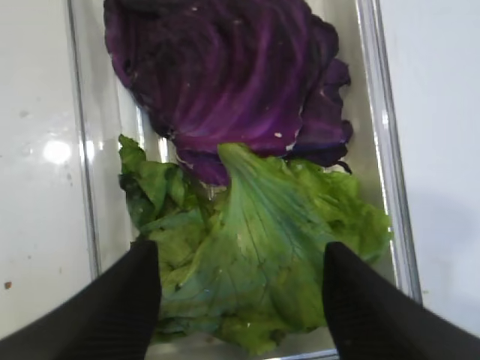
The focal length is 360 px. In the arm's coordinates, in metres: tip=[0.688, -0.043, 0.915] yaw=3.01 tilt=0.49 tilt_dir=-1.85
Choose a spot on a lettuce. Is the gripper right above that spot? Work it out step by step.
Lettuce: at (262, 247)
Going straight down, the gripper lands at: (231, 250)
Offset right in the picture ≈ 0.014 m
Offset up in the picture ≈ 0.001 m
Picture right, in the arm's axes = (cos(yaw), sin(yaw)) = (cos(3.01), sin(3.01)) = (-0.991, 0.131)
Picture up, in the arm's axes = (-sin(yaw), cos(yaw)) = (-0.131, -0.991)
Move = offset right × picture right + offset up × picture up = 0.014 × (-0.991, 0.131) + 0.001 × (-0.131, -0.991) = (-0.014, 0.001) m
New position = tip + move = (0.688, -0.043) + (-0.014, 0.001) = (0.674, -0.042) m
Length of the move = √((-0.014)² + 0.001²) = 0.014 m
Lined up (within 0.02 m)? 0.014 < 0.02, so yes
